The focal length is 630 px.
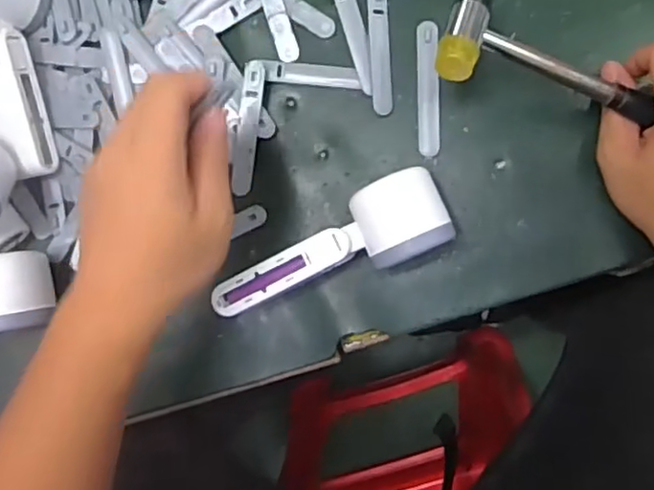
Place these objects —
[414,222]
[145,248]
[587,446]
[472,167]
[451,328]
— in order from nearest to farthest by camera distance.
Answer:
[145,248] < [414,222] < [472,167] < [587,446] < [451,328]

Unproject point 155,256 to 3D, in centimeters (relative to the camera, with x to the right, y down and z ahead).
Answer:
(-9.1, 0.6, 33.7)

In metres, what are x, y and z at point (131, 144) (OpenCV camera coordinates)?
(-0.101, -0.052, 0.329)

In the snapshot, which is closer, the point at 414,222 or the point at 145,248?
the point at 145,248

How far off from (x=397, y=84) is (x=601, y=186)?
6.19 inches

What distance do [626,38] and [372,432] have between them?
0.899m

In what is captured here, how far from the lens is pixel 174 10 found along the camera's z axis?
0.469 metres

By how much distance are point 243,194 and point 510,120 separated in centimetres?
19.8

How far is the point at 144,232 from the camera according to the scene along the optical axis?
0.334 meters

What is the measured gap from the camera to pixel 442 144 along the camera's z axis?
450mm

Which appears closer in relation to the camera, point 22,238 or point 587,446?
point 22,238

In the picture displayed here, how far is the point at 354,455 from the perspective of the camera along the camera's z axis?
3.845 feet

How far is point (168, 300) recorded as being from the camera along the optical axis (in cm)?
34.8

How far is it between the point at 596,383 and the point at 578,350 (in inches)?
1.33

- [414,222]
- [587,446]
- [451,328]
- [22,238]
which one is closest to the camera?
[414,222]

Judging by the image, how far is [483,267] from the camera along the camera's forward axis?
447 millimetres

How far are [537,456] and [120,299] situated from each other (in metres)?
0.420

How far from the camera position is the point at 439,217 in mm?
409

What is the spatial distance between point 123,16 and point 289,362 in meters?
0.283

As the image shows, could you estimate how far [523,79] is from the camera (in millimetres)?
435

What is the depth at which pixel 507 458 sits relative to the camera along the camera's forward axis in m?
0.582

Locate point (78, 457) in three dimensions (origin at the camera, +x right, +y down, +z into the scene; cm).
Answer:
(-13.0, 11.1, 33.4)
